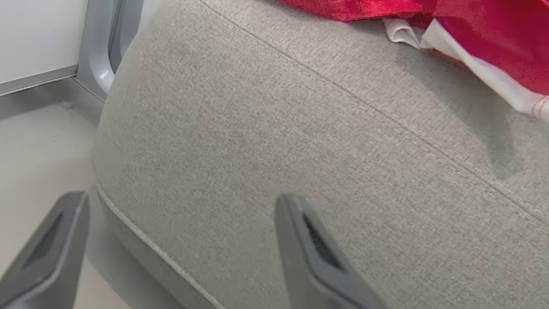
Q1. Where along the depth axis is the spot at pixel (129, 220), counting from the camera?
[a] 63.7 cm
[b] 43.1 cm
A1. b

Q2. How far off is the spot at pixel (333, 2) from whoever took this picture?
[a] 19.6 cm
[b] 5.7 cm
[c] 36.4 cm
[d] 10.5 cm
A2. c

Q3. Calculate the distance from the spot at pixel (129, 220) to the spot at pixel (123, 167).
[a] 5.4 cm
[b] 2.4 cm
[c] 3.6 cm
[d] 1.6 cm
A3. a

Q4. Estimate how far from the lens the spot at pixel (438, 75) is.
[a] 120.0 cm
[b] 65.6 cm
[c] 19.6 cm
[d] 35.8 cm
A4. d

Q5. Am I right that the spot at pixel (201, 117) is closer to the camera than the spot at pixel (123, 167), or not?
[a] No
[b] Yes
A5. b

